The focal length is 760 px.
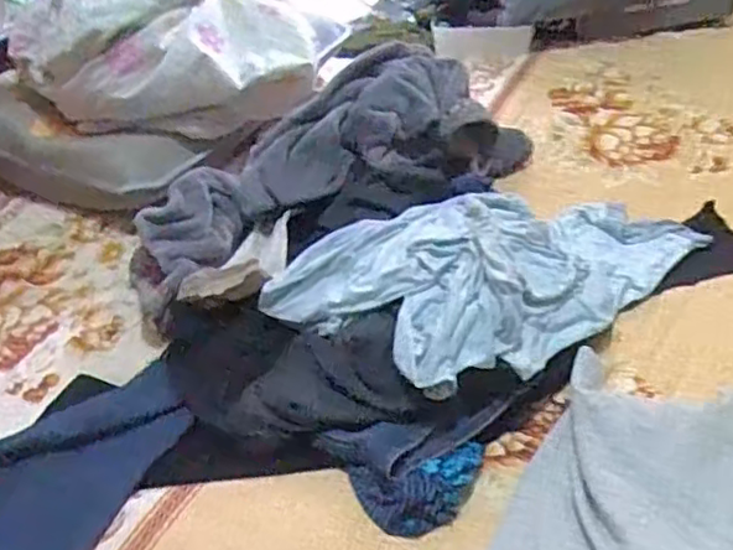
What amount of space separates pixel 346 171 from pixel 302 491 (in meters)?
0.488

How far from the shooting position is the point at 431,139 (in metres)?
1.072

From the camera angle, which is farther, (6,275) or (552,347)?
(6,275)

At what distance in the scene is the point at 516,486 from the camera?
2.390ft

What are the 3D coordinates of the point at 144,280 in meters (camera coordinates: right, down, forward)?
(-0.289, 0.007, 0.974)

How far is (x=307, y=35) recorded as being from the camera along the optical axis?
1.174m

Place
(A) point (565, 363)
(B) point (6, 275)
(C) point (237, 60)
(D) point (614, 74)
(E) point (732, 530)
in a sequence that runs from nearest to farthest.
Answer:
(E) point (732, 530)
(A) point (565, 363)
(B) point (6, 275)
(C) point (237, 60)
(D) point (614, 74)

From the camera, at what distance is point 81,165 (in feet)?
3.491

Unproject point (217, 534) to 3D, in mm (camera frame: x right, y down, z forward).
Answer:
(-135, 235, 680)

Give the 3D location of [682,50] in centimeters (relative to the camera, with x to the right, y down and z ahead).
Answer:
(59.0, -42.0, 145.0)

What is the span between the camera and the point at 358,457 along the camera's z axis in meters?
0.740

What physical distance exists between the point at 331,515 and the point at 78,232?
0.629 meters

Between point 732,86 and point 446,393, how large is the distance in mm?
903

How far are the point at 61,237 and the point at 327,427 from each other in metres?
0.555

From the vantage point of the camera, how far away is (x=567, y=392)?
32.17 inches

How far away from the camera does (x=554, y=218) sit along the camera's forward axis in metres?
1.053

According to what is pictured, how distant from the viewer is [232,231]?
1.002 meters

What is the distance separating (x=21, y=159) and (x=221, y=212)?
1.575 ft

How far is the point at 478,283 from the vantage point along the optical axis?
0.808 metres

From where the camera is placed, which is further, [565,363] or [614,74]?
[614,74]

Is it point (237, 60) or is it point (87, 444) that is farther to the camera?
point (237, 60)

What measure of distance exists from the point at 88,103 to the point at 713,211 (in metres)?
0.880

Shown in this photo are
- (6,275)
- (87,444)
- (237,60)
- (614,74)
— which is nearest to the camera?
(87,444)
